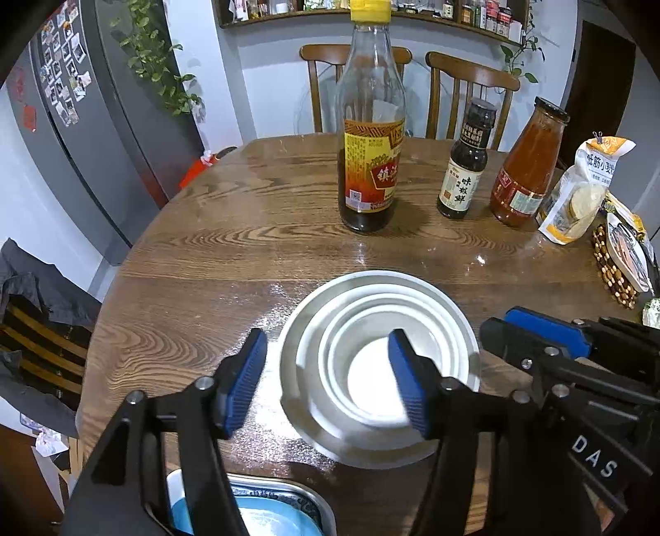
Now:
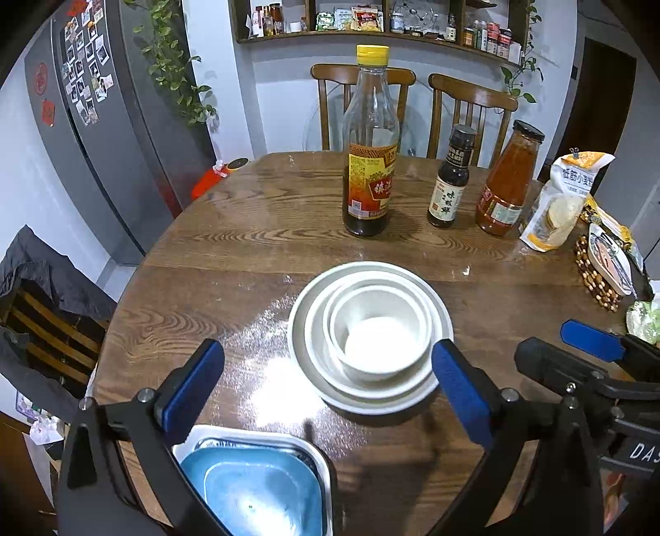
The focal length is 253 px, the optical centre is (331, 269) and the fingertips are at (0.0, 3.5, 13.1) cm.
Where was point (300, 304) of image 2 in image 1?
[293, 324]
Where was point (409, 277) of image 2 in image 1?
[425, 288]
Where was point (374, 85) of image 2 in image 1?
[375, 47]
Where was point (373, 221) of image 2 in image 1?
[375, 214]
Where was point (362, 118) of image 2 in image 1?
[358, 90]
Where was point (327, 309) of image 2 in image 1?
[324, 338]
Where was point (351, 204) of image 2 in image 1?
[349, 195]
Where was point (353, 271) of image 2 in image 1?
[356, 285]
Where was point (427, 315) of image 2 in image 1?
[452, 341]
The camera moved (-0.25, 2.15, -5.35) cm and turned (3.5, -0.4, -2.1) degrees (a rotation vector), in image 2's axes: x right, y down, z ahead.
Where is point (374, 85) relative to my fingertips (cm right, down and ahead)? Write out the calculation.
Match in image 1: (375, 47)
Lens distortion: too large to triangulate
Depth ≈ 19.7 cm
Right of the camera ≈ 4.3 cm
Down from the camera ≈ -18.1 cm
Offset = (right, down, depth) − fingertips = (4.3, -18.1, 19.7) − (0.0, 3.5, 13.1) = (4.3, -21.6, 6.6) cm
Between the fingers? no
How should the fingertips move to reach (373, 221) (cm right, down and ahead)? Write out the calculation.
Match in image 1: (375, 214)
Lens distortion: small
Corrected for the turn = (375, 214) rotated by (-3.5, 0.4, 2.1) degrees = (378, 232)
Shift in y = 232 − 221 = 11 px
Pixels from centre = 232 − 269 = -37 px
Depth = (focal length × move down − pixels from centre × move ahead) ÷ shift = (253 × 2.15 − (-37) × (-5.35)) ÷ 11 = (543.95 − 197.95) ÷ 11 = 346 ÷ 11 = 31.5 cm
Right of the camera = (x − centre x) × depth ÷ focal length = (373 − 331) × 31.5 ÷ 253 = 5.2 cm
Down from the camera = (y − centre y) × depth ÷ focal length = (221 − 269) × 31.5 ÷ 253 = -6.0 cm
Offset = (right, down, depth) − fingertips = (5.2, -6.0, 31.5) − (0.0, 3.5, 13.1) = (5.2, -9.5, 18.4) cm
Between the fingers? no
